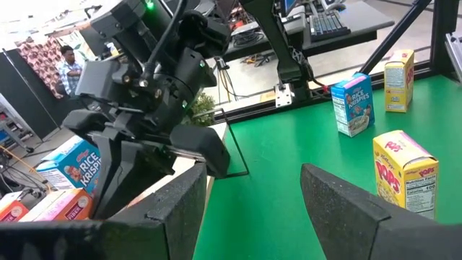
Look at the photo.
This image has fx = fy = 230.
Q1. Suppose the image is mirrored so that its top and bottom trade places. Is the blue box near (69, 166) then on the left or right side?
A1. left

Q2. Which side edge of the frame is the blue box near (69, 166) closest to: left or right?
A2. left

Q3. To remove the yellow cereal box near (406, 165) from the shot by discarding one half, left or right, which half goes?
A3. right

